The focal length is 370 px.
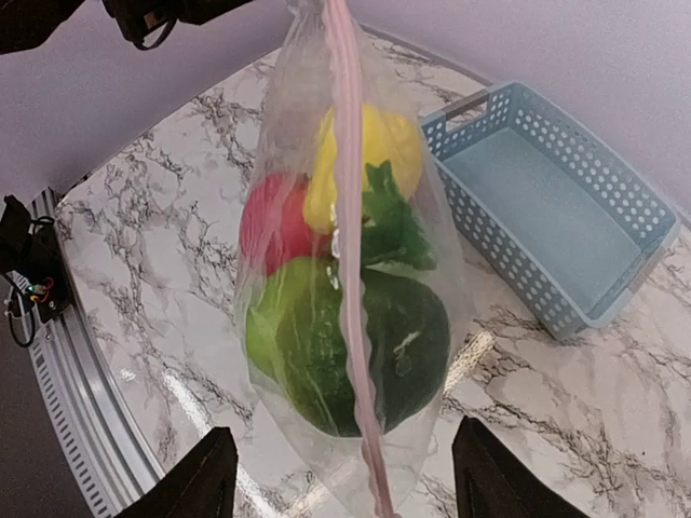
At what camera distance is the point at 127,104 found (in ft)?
2.02

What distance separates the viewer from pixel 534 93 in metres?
0.42

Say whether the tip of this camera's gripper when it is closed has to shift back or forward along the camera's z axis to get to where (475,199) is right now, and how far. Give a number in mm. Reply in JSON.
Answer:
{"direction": "forward", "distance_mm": 249}

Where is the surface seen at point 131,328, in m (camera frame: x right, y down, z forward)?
(-0.259, 0.091, 0.414)

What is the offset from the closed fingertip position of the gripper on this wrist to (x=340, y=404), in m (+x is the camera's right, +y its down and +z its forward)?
(-0.001, 0.001, 0.032)

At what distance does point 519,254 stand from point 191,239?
1.292 feet

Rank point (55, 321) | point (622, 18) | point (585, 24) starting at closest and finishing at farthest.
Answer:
point (622, 18), point (585, 24), point (55, 321)

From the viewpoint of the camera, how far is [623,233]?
388 millimetres

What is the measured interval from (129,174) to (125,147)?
0.09 metres

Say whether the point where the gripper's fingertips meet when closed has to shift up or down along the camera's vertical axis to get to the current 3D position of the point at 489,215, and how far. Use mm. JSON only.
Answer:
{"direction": "up", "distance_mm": 90}

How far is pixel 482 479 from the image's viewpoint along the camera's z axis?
7.3 centimetres

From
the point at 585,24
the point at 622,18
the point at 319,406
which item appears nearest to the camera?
the point at 319,406

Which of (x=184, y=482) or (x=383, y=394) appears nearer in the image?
(x=184, y=482)

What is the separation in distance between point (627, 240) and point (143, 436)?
25.13 inches

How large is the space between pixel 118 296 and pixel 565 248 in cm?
57.6

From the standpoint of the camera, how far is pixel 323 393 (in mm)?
127

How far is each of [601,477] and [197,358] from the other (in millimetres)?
457

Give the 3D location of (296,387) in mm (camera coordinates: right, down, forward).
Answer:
(-15, 50, 134)

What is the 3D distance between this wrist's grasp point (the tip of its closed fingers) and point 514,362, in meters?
0.31

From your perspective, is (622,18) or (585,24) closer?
(622,18)

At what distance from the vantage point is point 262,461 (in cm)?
32.5

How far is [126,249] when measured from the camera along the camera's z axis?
47.7 cm

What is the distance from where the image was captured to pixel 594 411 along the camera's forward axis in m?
0.30

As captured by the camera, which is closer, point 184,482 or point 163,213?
point 184,482

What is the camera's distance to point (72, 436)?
349mm

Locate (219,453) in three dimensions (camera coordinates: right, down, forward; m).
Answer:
(-0.029, 0.049, 0.081)

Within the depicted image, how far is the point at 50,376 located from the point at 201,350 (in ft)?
0.83
